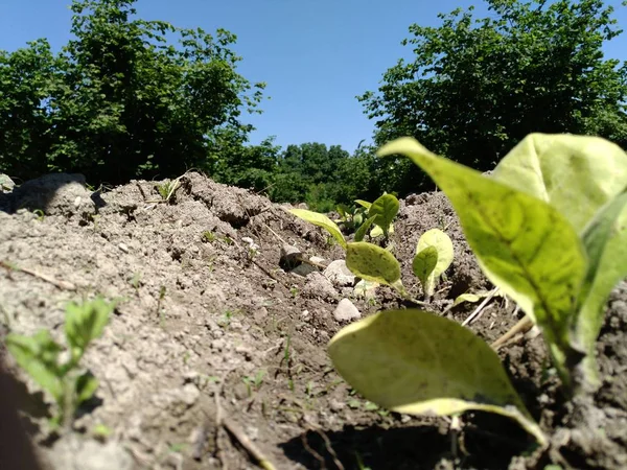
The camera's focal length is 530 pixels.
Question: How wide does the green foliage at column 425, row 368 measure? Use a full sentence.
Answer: A gripper closing on the green foliage at column 425, row 368 needs an opening of about 0.041 m.

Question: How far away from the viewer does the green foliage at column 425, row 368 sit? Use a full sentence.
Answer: The photo places the green foliage at column 425, row 368 at a depth of 0.218 m.

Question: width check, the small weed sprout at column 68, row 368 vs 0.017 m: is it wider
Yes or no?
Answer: Yes

